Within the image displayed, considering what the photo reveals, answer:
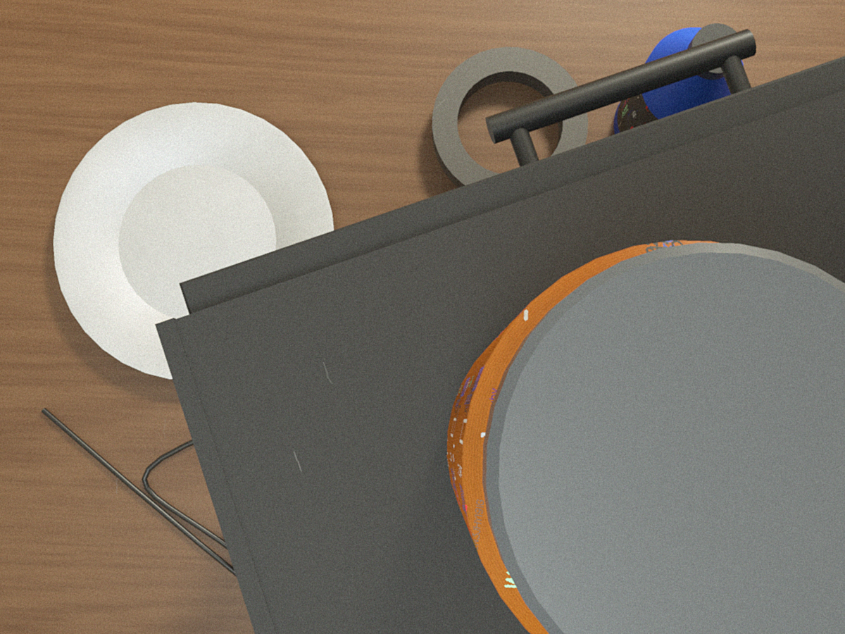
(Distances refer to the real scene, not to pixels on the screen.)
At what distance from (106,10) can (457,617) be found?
62.0cm

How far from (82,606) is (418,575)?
0.508 metres

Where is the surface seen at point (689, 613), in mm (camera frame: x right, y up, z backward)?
(44, -49, -173)

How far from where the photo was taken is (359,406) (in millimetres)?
320

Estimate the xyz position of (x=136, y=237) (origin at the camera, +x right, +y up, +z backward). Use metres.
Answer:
(-0.208, 0.058, -0.766)

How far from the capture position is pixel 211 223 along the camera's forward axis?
767 millimetres

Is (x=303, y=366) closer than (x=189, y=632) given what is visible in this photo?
Yes

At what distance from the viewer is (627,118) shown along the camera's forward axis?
28.81 inches

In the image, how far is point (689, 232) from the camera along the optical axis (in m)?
0.325

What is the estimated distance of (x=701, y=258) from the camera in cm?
17.8

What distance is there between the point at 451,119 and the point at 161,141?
21.1 cm

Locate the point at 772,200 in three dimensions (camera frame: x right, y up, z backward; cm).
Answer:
(10.9, 3.6, -32.6)

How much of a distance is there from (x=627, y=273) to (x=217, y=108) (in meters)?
0.630

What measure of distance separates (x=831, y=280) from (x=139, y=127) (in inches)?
25.94

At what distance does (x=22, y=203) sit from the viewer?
2.533 feet

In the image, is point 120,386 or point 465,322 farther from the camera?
point 120,386

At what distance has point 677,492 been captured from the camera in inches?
6.87

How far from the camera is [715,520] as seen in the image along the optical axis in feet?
0.572

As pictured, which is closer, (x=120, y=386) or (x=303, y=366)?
(x=303, y=366)

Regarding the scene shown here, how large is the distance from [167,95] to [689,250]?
2.174 feet

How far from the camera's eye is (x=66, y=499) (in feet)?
2.467
